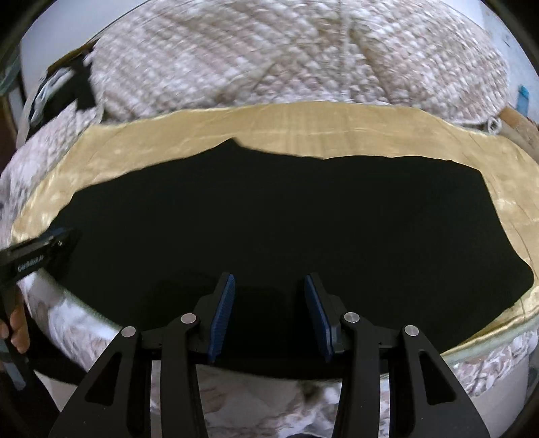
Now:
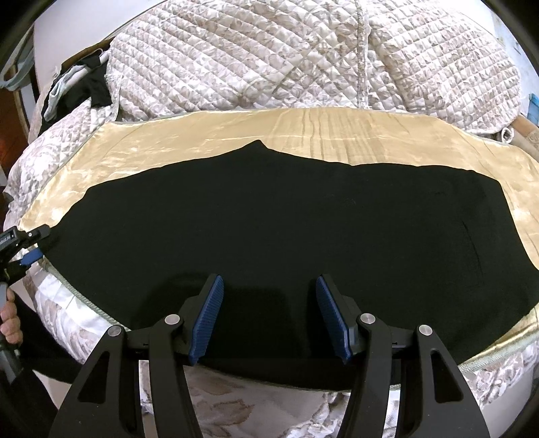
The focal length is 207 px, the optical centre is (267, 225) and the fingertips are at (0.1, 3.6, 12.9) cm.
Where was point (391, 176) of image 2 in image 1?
[363, 170]
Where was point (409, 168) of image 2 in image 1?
[383, 160]
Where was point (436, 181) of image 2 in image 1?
[410, 173]
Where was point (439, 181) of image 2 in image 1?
[413, 172]
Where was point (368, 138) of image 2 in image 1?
[345, 132]
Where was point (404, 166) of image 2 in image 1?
[378, 158]
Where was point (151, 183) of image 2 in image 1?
[134, 184]
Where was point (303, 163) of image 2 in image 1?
[278, 158]
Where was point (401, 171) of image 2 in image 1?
[373, 164]
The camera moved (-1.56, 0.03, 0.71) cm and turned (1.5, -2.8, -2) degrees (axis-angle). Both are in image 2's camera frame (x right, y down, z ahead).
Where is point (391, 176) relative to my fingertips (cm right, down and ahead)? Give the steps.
Match in image 1: (363, 170)
Lens distortion: too large to triangulate
Depth ~ 17.3 cm
Right of the camera ~ 12.2 cm
Down from the camera ~ -4.8 cm
Offset = (right, down, depth) - fingertips = (12.2, -4.8, 17.3) - (0.1, 3.6, 12.9) = (12.1, -8.4, 4.4) cm
Between the fingers? no
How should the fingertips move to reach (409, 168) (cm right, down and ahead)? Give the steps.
Match in image 1: (383, 160)
Lens distortion: too large to triangulate
Depth ~ 17.3 cm
Right of the camera ~ 14.8 cm
Down from the camera ~ -5.9 cm
Offset = (right, down, depth) - fingertips = (14.8, -5.9, 17.3) - (0.1, 3.6, 12.9) = (14.7, -9.5, 4.4) cm
Between the fingers? no
